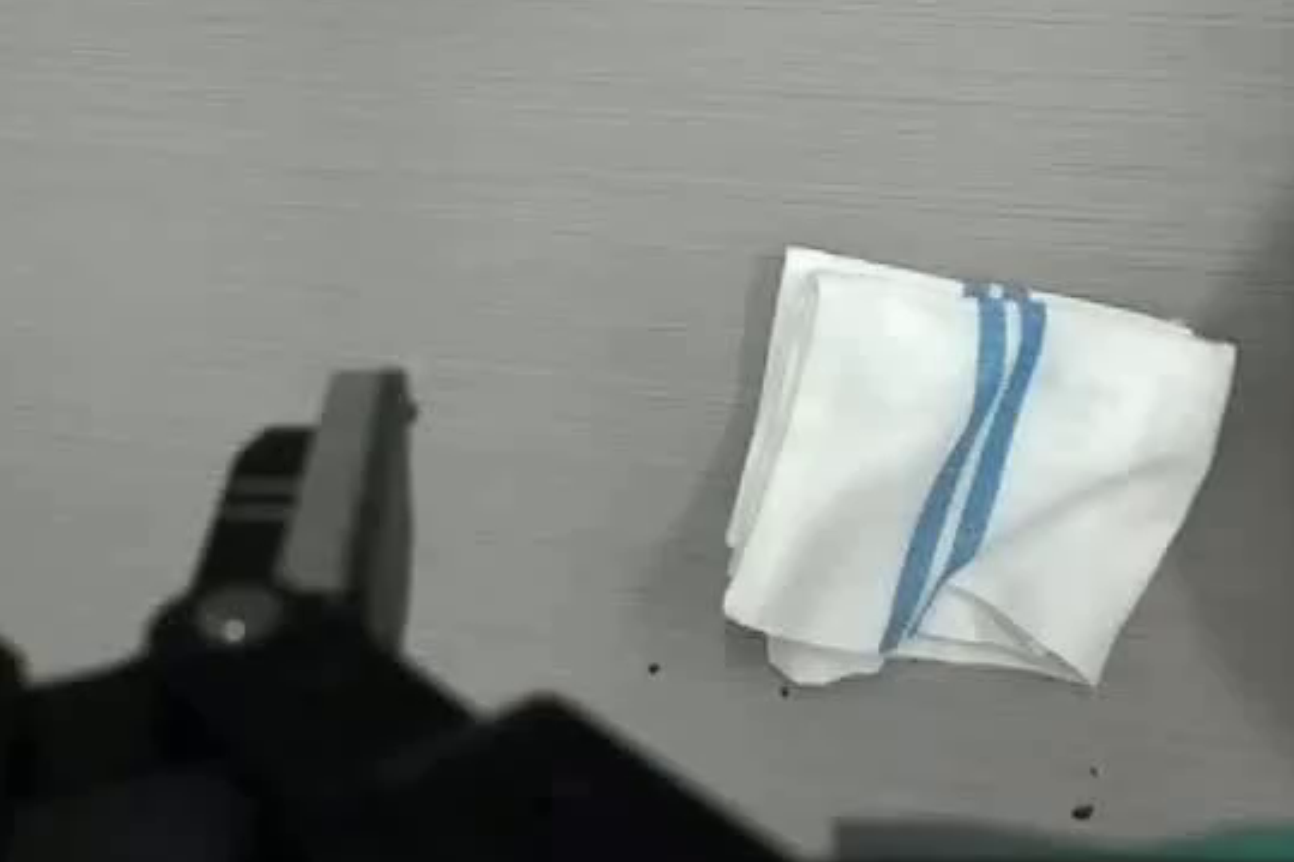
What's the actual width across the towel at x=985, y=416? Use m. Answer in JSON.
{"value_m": 0.162}

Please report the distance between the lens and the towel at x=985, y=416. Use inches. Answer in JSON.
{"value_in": 26.4}

